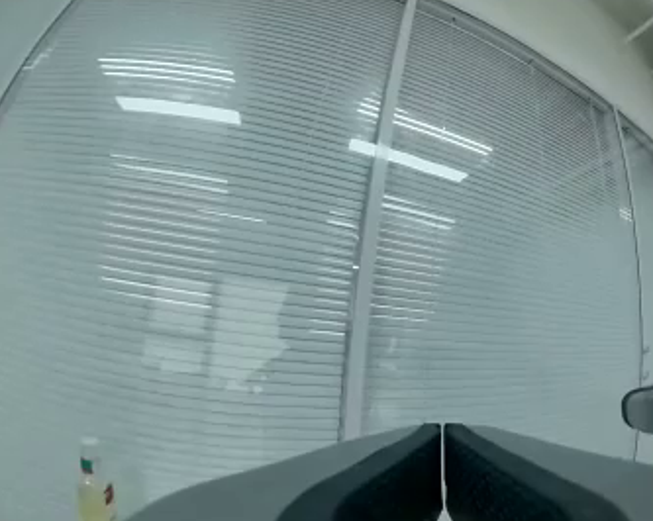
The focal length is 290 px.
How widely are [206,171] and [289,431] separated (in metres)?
0.560

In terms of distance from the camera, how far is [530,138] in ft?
2.597

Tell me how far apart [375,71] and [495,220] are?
53.5cm

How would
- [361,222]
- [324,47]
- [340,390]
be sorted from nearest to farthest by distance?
[340,390]
[361,222]
[324,47]

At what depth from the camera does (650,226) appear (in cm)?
79.3

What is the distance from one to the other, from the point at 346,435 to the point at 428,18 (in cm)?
129.3

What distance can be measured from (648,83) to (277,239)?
8.410 feet

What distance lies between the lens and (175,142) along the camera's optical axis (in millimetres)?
657

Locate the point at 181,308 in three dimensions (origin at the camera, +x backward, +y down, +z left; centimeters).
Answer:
(-59.4, 8.9, 28.7)

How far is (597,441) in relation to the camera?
1.869ft

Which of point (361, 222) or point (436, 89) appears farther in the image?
point (436, 89)

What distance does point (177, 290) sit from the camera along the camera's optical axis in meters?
0.600

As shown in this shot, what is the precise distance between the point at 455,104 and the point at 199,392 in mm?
976

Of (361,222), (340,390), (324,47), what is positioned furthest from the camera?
(324,47)

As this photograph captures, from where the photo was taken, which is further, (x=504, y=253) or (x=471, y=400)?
(x=504, y=253)

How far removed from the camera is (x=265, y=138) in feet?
2.234

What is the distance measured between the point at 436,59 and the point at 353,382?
970 millimetres

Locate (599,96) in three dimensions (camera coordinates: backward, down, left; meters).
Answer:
(-0.903, -0.833, -1.186)

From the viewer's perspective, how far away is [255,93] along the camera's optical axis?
27.59 inches

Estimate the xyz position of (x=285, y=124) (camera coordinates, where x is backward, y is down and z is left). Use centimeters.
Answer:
(-69.3, -31.4, 10.7)

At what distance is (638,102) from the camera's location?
98.0cm

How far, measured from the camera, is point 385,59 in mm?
772

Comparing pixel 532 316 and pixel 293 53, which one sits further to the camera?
pixel 293 53
